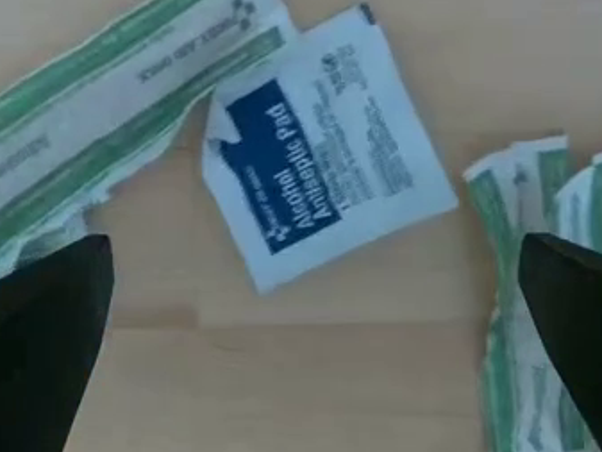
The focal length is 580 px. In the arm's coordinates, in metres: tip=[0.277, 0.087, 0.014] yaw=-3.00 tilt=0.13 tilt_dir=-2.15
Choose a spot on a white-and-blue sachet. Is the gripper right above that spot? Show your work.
White-and-blue sachet: at (326, 147)
Going straight down, the gripper lands at: (297, 212)
Gap right in the picture ~ 0.006 m
Gap up in the picture ~ 0.015 m
Picture right, in the arm's axes = (cos(yaw), sin(yaw)) = (cos(-3.00), sin(-3.00)) = (-0.990, -0.141)
Picture up, in the arm's axes = (-sin(yaw), cos(yaw)) = (0.141, -0.990)
Move = gap right * picture right + gap up * picture up = 0.006 * (-0.990, -0.141) + 0.015 * (0.141, -0.990) = (-0.004, -0.016) m
Goal = tip + move = (0.277, 0.087) + (-0.004, -0.016) = (0.273, 0.071) m
Distance to move = sqrt((-0.004)**2 + (-0.016)**2) = 0.016 m
Lined up (within 0.02 m)? 0.016 < 0.02, so yes
